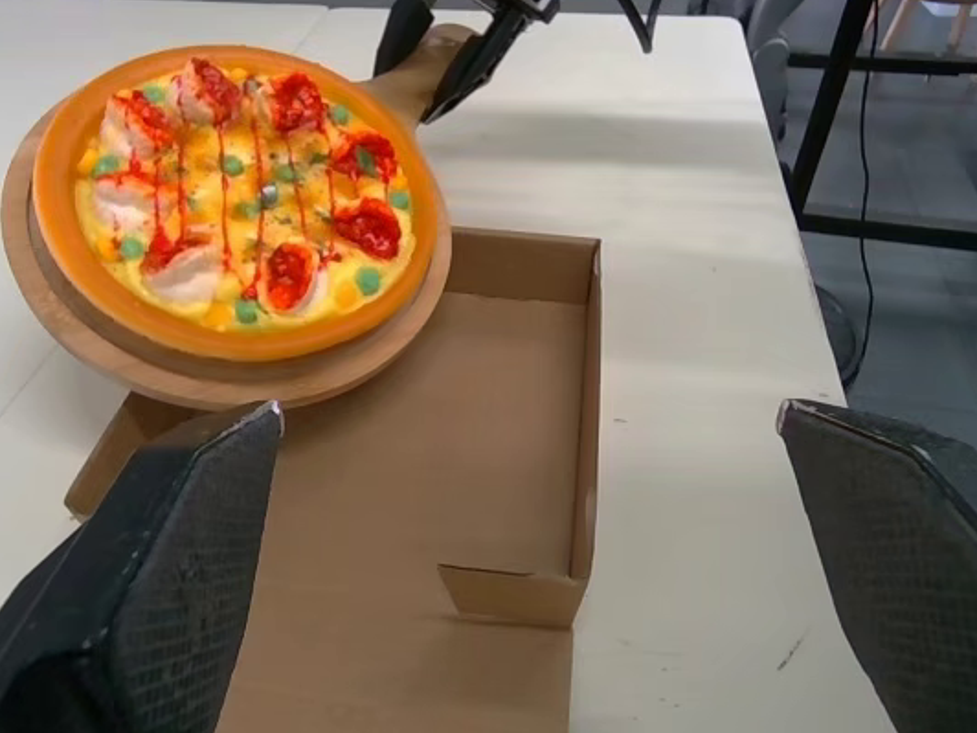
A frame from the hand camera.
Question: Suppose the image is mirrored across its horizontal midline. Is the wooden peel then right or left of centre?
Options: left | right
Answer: left

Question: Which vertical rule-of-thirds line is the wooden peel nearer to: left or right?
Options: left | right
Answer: left

